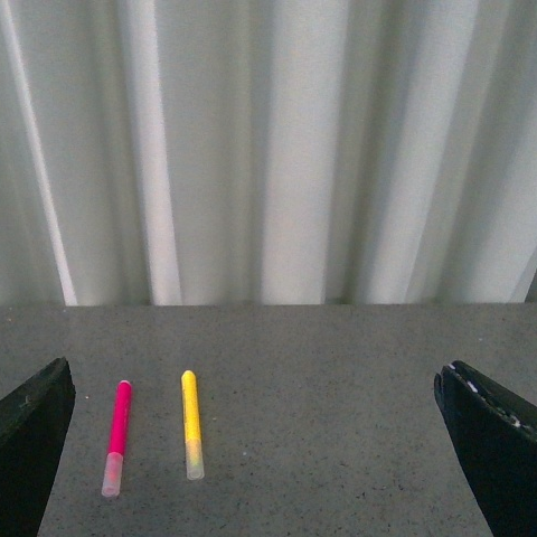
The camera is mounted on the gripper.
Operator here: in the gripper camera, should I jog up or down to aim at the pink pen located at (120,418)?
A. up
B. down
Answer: B. down
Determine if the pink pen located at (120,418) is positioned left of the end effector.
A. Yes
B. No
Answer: A. Yes
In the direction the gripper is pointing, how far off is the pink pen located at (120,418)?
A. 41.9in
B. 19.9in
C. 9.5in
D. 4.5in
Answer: C. 9.5in
